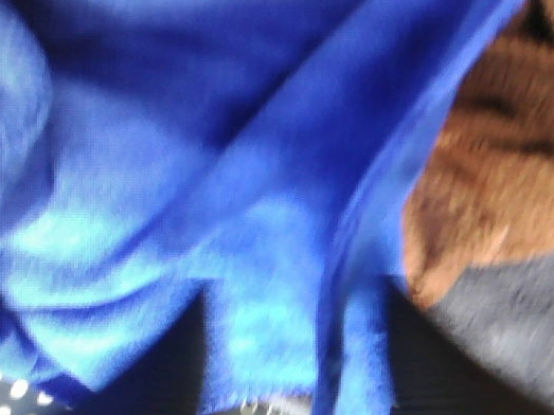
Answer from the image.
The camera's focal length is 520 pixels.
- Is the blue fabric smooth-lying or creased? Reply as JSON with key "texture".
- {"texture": "creased"}
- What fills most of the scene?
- A pile of fabric
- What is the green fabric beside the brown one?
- There's no green fabric; it's grey.
- I'd like the distance from the camera to the grey cloth @ (529, 329). Answer in centimeters.
- The camera depth at the grey cloth @ (529, 329) is 13.9 centimetres.
- Determine the distance from the grey cloth @ (529, 329) to the spot at pixel (351, 54). Answer in centimeters.
- The 3D distance between the grey cloth @ (529, 329) and the spot at pixel (351, 54) comes to 8.6 centimetres.
